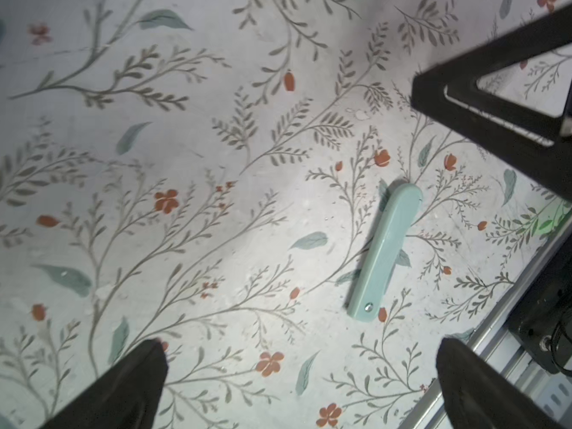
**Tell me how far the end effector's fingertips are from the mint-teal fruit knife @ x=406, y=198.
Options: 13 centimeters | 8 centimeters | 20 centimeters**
13 centimeters

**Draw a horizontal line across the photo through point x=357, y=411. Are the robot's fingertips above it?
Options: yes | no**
yes

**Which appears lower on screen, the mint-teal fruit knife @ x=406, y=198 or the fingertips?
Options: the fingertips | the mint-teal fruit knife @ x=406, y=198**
the fingertips

